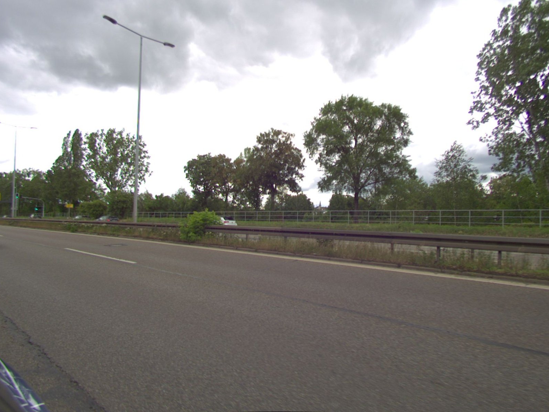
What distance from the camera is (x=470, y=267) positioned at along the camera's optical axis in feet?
24.4

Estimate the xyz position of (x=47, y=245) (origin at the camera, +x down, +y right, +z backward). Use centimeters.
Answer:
(166, -991, -1515)

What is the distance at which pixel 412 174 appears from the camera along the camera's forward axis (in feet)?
112

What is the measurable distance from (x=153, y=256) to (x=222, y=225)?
4.59 meters

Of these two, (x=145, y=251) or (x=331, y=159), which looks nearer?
(x=145, y=251)

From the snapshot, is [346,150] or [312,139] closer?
[312,139]

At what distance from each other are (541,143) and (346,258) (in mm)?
28975

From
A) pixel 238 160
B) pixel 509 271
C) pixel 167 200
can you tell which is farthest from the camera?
pixel 167 200

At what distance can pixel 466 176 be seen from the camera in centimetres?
3186

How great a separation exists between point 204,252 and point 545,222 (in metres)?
24.3

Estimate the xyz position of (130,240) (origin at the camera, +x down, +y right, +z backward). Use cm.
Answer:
(165, -706, -1698)

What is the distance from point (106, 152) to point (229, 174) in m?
42.8

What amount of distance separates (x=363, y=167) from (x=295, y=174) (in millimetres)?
12431

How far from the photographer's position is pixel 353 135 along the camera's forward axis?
3607 cm

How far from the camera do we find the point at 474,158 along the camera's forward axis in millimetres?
31271

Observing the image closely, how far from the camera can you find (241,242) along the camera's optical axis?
1252 centimetres

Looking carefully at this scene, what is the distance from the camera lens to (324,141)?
33449mm

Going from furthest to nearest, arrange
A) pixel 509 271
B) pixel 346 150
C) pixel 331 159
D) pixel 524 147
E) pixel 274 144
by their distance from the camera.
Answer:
pixel 274 144, pixel 346 150, pixel 331 159, pixel 524 147, pixel 509 271

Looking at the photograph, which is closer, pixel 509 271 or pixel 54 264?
pixel 509 271

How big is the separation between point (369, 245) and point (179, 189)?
64452 millimetres

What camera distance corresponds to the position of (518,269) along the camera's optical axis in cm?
700

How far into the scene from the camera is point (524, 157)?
94.0ft

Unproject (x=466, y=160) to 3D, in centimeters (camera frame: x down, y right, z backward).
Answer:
(-422, 1859, -3268)
